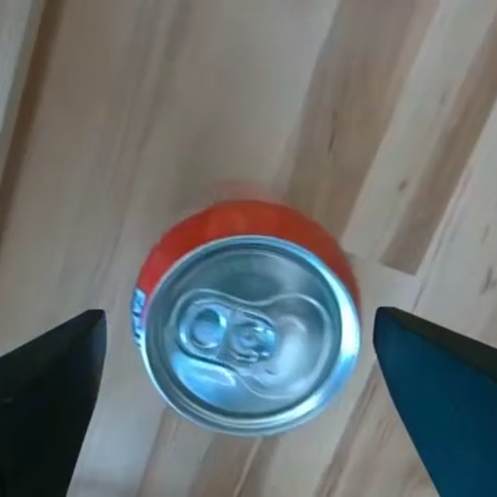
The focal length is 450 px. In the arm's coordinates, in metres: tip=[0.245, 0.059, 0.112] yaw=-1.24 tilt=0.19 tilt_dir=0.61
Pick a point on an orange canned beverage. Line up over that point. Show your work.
Orange canned beverage: at (250, 332)
Going straight down, the gripper lands at: (244, 328)
Offset right in the picture: about 0.001 m
Offset up in the picture: about 0.000 m
Picture right, in the arm's axes = (cos(yaw), sin(yaw)) = (cos(-1.24), sin(-1.24)) = (0.325, -0.946)
Picture up, in the arm's axes = (-sin(yaw), cos(yaw)) = (0.946, 0.325)
Move = offset right * picture right + offset up * picture up = 0.001 * (0.325, -0.946) + 0.000 * (0.946, 0.325) = (0.000, -0.001) m
Target = tip + move = (0.245, 0.059) + (0.000, -0.001) = (0.245, 0.058) m
Distance to move = sqrt(0.000^2 + (-0.001)^2) = 0.001 m
Already lined up (within 0.02 m)? 0.001 < 0.02, so yes
